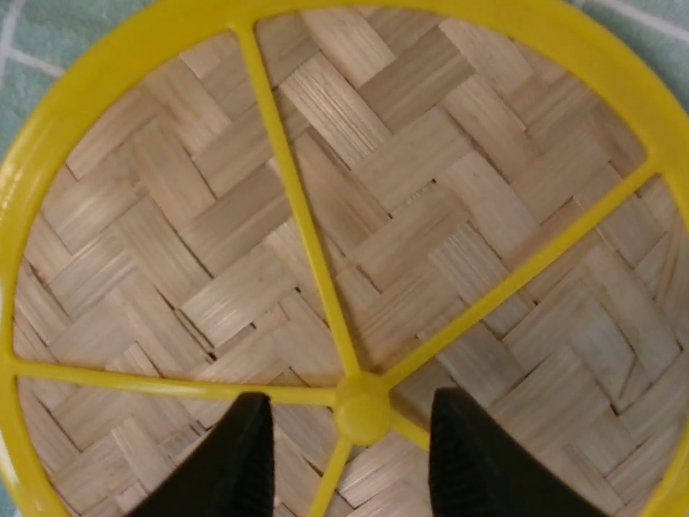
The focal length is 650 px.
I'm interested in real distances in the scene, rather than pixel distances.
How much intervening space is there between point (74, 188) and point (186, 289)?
4.0 cm

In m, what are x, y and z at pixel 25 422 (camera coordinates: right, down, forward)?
(-0.089, 0.046, 0.181)

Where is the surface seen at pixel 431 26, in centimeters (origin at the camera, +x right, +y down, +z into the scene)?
(2.2, -5.9, 16.7)

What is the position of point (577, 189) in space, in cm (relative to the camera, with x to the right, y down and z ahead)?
(6.1, -1.8, 17.3)

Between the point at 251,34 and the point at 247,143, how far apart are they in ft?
0.09

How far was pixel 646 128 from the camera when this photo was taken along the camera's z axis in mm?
175

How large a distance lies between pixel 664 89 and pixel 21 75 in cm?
17.1

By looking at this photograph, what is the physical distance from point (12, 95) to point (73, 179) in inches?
1.19

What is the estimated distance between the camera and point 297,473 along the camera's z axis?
182 millimetres

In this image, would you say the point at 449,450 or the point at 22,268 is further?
the point at 22,268

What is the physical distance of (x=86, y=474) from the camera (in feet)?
0.60

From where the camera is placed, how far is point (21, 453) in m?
0.18

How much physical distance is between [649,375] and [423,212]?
0.255 ft

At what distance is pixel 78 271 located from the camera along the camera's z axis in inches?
6.91

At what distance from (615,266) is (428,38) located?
0.254 feet

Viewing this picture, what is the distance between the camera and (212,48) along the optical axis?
0.546 ft

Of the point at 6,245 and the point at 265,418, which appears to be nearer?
the point at 265,418

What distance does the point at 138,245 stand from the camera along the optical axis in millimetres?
174

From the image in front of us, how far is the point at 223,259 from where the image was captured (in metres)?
0.17

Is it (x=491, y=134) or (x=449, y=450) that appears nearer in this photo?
(x=449, y=450)

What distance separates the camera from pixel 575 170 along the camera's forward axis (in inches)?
6.79
